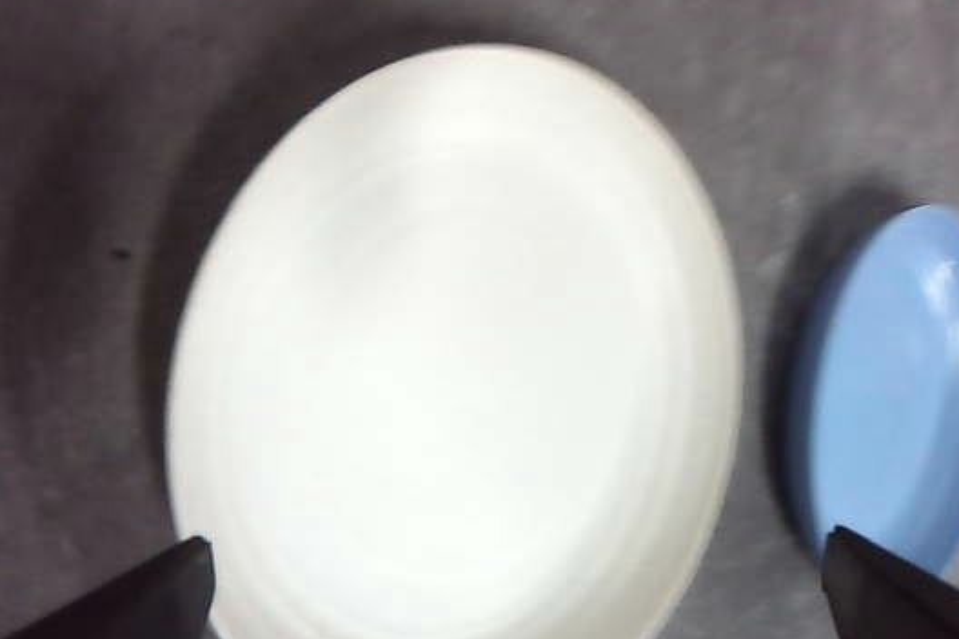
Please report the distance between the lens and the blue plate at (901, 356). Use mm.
426
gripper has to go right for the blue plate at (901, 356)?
Yes
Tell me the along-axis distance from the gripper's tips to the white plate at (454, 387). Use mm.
129
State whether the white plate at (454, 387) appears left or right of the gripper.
left
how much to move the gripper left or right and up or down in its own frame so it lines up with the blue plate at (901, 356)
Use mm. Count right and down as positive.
194, 78
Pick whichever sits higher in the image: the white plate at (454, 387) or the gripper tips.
The white plate at (454, 387)
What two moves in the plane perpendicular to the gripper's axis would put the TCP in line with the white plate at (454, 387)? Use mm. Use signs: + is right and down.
-22, 27
